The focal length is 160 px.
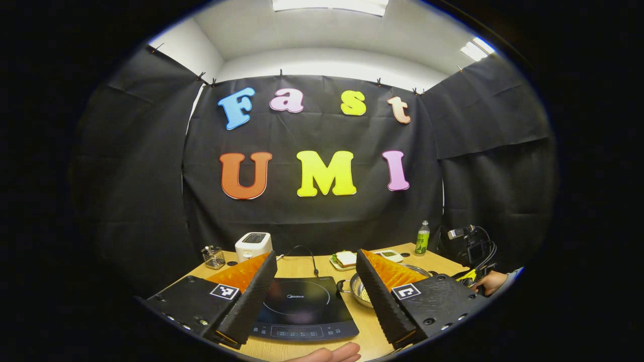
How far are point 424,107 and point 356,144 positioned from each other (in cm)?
82.4

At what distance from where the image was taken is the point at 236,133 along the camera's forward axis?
30.96 inches

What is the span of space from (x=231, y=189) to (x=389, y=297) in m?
0.854

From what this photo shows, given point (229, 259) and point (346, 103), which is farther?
point (346, 103)

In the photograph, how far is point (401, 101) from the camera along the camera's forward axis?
988 millimetres

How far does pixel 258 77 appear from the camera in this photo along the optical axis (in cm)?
82.3

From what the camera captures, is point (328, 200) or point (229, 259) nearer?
point (229, 259)

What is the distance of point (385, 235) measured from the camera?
0.837 m

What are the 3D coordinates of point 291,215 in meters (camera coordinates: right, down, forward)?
(-0.149, 0.190, 0.798)

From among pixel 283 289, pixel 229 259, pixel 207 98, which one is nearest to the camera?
pixel 283 289

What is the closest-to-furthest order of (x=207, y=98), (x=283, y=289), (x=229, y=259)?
(x=283, y=289), (x=229, y=259), (x=207, y=98)

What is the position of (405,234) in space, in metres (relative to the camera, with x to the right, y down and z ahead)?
(0.522, 0.354, 0.844)

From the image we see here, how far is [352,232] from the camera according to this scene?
82.8 cm

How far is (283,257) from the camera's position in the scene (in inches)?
26.97

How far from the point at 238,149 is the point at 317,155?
441mm

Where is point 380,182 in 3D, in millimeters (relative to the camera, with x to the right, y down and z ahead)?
(342, -6, 872)

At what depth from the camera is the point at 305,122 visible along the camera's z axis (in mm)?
864

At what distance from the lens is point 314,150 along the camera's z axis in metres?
0.863

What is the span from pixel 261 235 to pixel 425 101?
1.630 meters

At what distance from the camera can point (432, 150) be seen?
3.121ft

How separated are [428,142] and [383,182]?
0.554 m

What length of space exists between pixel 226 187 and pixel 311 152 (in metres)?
0.510
